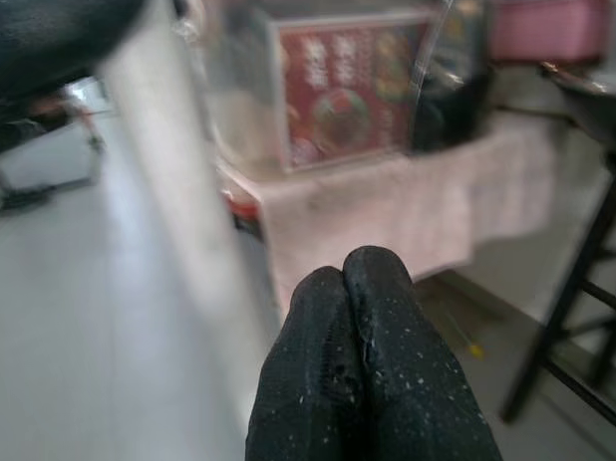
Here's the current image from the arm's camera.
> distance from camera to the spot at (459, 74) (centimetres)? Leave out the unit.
65.0
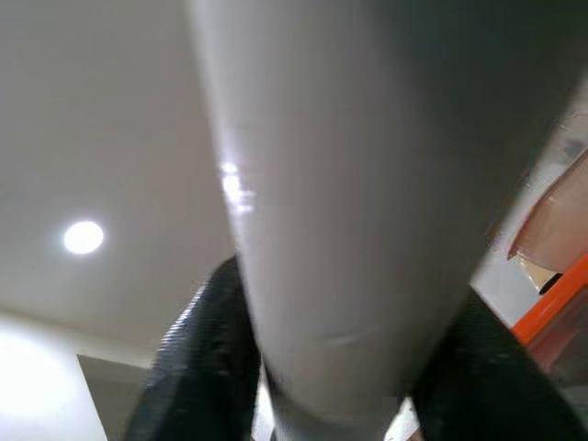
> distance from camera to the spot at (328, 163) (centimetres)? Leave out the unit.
5.9
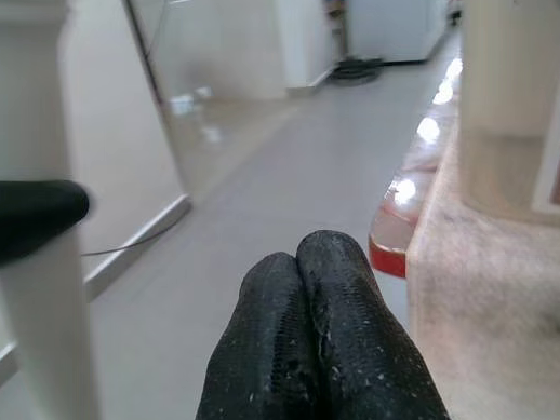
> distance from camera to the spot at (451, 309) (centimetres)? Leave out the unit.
22.9
